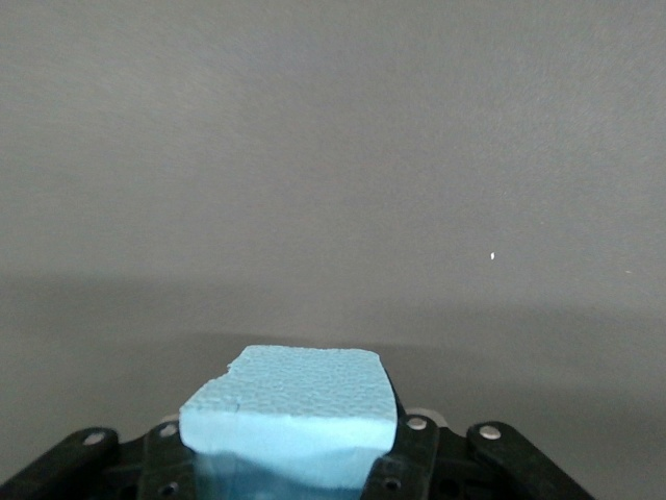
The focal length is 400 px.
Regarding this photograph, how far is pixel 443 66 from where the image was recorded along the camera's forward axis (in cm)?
20.5

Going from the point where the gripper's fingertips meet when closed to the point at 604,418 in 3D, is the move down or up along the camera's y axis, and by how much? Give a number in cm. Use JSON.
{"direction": "down", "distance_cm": 3.1}

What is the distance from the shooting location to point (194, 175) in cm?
21.7

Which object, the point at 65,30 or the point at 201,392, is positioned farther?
the point at 65,30

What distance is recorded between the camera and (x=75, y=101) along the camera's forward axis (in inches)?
8.43

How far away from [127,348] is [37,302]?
0.057m

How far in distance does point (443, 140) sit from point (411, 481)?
0.170 meters

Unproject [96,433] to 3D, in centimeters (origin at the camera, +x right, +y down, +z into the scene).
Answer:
(-6.6, 5.0, 11.1)

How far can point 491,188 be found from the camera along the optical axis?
21.2 centimetres

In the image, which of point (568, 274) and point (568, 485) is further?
point (568, 274)

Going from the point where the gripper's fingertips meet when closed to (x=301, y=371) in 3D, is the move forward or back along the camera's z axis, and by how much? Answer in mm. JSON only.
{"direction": "back", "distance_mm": 36}

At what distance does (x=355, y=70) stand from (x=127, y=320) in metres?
0.186

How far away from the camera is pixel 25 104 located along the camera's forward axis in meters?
0.215

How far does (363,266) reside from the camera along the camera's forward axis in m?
0.220

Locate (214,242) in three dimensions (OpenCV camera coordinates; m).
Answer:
(-0.067, -0.007, 0.221)

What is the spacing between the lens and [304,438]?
10.1cm

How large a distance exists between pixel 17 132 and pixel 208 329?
0.488 feet

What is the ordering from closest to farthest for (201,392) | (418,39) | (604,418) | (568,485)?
(568,485)
(201,392)
(418,39)
(604,418)

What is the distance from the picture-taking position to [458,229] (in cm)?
21.6

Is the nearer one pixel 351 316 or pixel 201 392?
pixel 201 392

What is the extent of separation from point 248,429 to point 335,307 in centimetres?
12.3

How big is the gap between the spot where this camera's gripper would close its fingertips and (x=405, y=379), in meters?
0.080

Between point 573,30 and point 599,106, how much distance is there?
40 millimetres

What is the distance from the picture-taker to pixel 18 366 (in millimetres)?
235

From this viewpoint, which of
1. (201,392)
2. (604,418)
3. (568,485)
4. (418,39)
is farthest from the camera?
(604,418)

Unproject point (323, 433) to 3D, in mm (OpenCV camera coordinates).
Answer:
(-3, 45, 100)

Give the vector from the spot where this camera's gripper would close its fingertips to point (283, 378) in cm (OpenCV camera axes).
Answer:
(-0.6, -2.5, -4.2)
